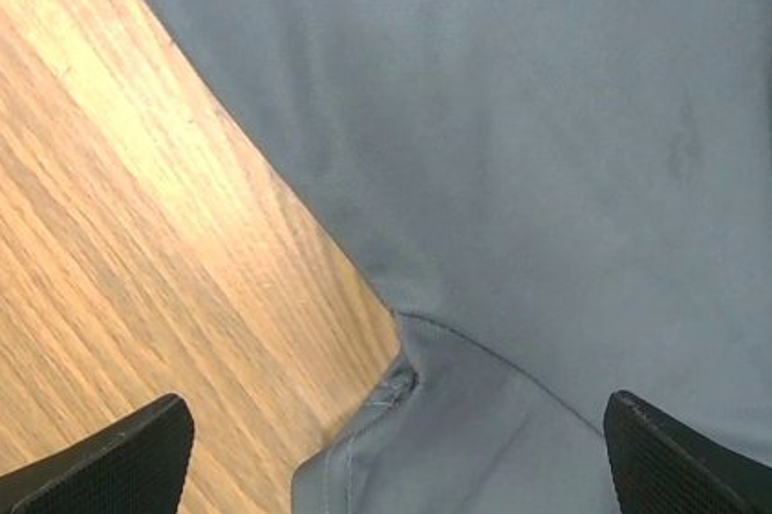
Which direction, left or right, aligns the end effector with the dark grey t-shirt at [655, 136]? right
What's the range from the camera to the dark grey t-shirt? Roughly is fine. 21 centimetres
